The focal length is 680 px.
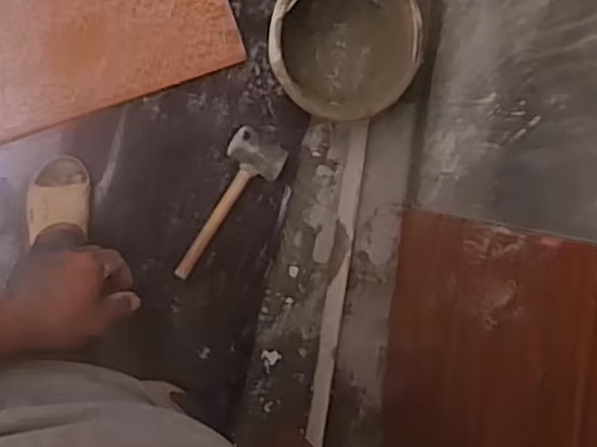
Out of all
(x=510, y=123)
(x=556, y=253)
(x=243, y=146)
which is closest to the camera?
(x=556, y=253)

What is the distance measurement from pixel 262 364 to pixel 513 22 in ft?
2.57

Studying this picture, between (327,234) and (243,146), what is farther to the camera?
(327,234)

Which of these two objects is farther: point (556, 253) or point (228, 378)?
point (228, 378)

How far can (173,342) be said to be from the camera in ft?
4.32

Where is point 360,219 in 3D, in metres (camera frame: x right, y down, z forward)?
(0.124, -0.008, 1.417)

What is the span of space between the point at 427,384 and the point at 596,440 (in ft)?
1.30

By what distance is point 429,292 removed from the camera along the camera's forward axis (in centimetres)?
130.3

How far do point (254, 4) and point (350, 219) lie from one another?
0.47 meters

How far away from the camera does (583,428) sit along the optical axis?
3.029 ft

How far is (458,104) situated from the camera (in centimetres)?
126.9

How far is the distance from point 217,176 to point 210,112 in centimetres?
12.3

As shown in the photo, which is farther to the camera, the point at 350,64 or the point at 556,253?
the point at 350,64

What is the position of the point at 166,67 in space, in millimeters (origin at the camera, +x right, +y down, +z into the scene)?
(-247, -294, 1254)

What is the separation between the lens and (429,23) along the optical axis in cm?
141.4

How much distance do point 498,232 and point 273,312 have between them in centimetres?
48.2

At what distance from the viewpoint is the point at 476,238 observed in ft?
3.84

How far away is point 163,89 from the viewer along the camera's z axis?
1266mm

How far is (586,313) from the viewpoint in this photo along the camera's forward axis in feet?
3.06

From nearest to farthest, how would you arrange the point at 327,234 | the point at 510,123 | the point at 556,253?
the point at 556,253
the point at 510,123
the point at 327,234

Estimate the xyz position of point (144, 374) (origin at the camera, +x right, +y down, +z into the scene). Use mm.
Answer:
(-298, 293, 1309)

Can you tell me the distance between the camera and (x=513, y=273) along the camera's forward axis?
107.5 centimetres

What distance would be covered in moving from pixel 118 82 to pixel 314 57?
378 mm
